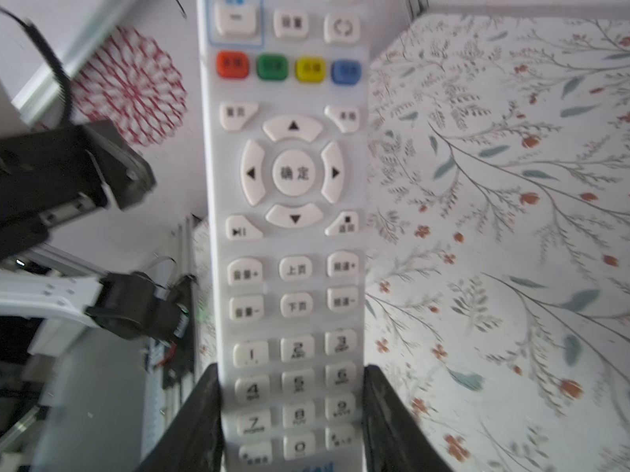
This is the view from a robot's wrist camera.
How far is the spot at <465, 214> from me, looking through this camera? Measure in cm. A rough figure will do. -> About 32 centimetres from the camera.
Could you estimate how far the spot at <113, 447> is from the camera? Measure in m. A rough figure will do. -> It's roughly 0.43 metres from the lens.
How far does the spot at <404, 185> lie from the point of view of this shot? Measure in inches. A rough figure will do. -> Roughly 15 inches.
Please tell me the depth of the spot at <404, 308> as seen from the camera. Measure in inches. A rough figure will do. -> 12 inches from the camera.
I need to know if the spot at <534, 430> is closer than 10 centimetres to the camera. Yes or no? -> no
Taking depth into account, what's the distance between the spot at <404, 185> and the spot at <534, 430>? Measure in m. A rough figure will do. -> Around 0.27 metres, point to point.
